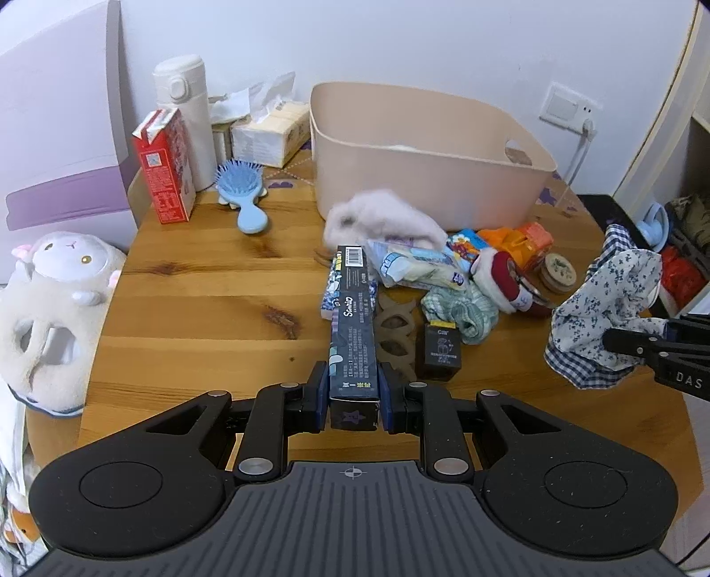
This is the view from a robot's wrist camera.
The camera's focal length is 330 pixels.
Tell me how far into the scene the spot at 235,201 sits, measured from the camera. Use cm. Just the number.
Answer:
36.6
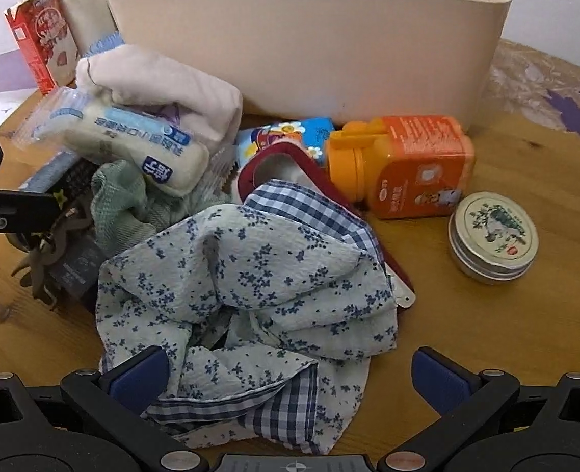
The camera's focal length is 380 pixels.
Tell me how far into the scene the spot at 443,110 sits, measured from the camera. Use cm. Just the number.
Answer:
22.3
